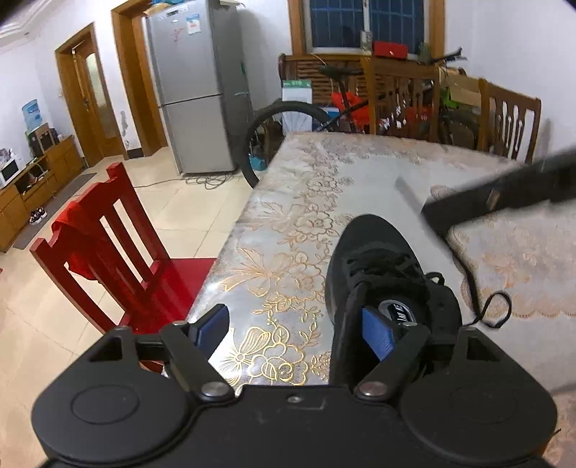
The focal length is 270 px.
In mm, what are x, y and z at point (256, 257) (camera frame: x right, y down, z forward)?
(-51, 14, 355)

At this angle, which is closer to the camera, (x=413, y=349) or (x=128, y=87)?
(x=413, y=349)

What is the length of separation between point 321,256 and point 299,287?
5.6 centimetres

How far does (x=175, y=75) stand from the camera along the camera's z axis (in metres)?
1.503

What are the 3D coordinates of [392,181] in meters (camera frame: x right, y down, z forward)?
(0.186, -0.125, 0.476)

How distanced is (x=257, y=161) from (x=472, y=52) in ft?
6.608

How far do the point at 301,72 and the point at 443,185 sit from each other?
1904 millimetres

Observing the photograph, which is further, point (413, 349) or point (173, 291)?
point (173, 291)

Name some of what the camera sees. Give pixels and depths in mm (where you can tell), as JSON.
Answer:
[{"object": "black shoe", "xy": [374, 274]}, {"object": "silver fridge", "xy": [198, 90], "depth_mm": 1590}, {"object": "counter", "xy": [288, 223], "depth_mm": 401}, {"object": "red chair", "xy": [104, 248], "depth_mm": 562}, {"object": "bicycle wheel", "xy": [274, 140], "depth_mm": 1750}, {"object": "loose lace", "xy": [493, 310]}]

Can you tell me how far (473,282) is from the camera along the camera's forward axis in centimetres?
29.3

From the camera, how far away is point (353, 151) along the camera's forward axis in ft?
1.894

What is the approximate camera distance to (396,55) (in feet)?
5.249

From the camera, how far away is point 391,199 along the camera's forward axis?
1.423 ft

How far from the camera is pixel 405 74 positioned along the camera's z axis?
3.105 ft

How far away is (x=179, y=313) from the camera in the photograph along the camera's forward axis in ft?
2.273

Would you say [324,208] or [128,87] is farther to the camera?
[128,87]

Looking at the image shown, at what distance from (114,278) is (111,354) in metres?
0.678

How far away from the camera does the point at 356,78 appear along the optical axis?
5.750 feet
